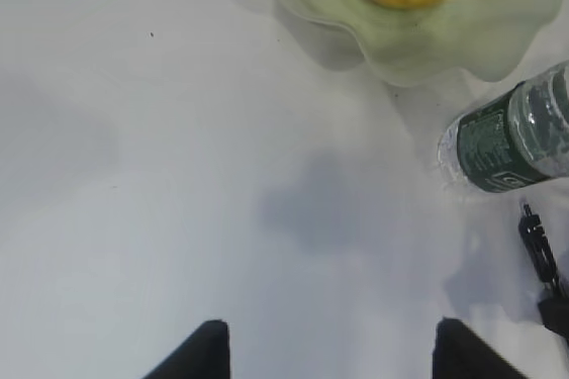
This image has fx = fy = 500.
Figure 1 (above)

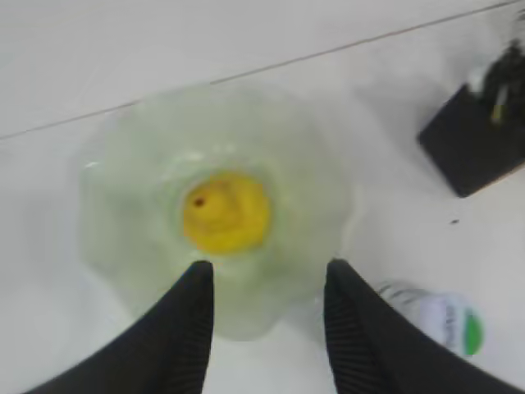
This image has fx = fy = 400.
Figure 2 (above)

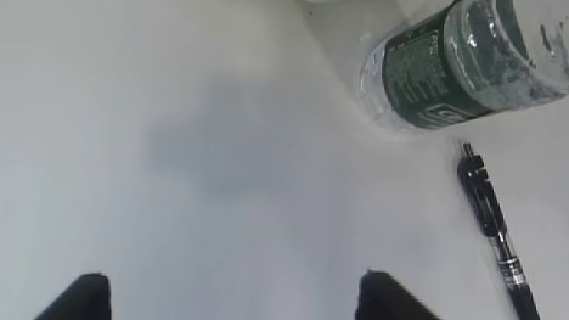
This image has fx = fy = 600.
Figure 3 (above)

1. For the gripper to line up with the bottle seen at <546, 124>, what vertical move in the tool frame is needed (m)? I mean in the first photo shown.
0.028 m up relative to the gripper axis.
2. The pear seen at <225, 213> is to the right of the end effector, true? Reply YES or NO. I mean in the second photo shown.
NO
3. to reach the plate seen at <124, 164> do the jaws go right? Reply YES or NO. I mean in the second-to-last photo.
NO
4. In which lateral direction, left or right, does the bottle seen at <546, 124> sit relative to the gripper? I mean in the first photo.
For the bottle seen at <546, 124>, it's right.
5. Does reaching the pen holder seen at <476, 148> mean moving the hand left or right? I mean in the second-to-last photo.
Right, judging by the image.
